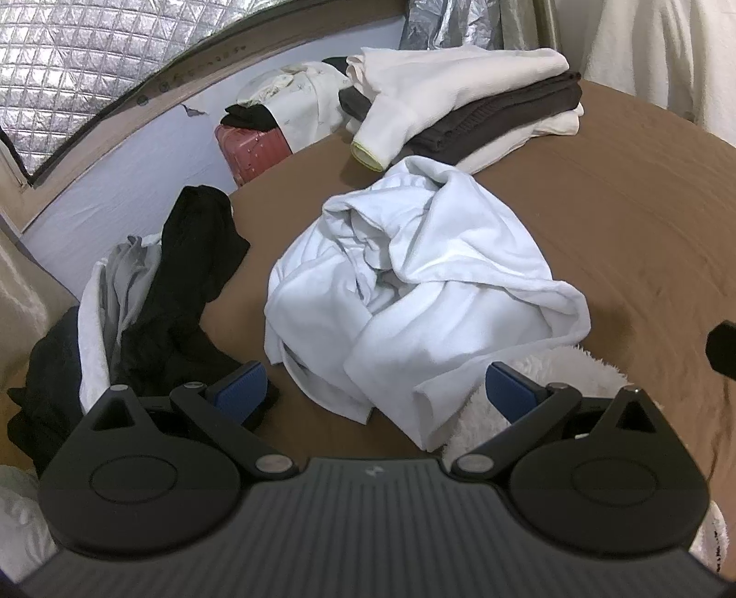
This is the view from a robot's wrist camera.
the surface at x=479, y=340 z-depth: 254 millimetres
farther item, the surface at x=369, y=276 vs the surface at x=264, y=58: The surface at x=264, y=58
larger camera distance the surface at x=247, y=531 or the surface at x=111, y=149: The surface at x=111, y=149
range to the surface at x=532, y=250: 284 millimetres
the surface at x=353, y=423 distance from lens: 287 millimetres
